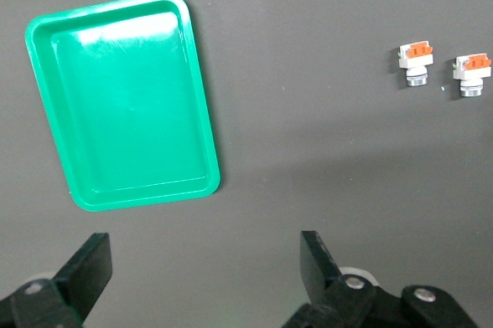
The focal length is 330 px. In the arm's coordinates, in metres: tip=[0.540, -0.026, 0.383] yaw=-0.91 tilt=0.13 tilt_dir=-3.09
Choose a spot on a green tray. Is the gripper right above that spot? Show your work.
Green tray: at (124, 103)
Where the gripper would land: (238, 122)
Gap right in the picture ≈ -0.191 m
Gap up in the picture ≈ 0.036 m
Picture right, in the arm's axes = (cos(yaw), sin(yaw)) = (cos(-0.91), sin(-0.91)) = (0.614, -0.790)
Picture up, in the arm's axes = (-sin(yaw), cos(yaw)) = (0.790, 0.614)
Move = gap right × picture right + gap up × picture up = -0.191 × (0.614, -0.790) + 0.036 × (0.790, 0.614) = (-0.089, 0.173) m
Goal = tip + move = (0.540, -0.026) + (-0.089, 0.173) = (0.451, 0.147) m
Distance to move = √((-0.089)² + 0.173²) = 0.195 m
Lined up (within 0.02 m)? 0.195 ≥ 0.02, so no
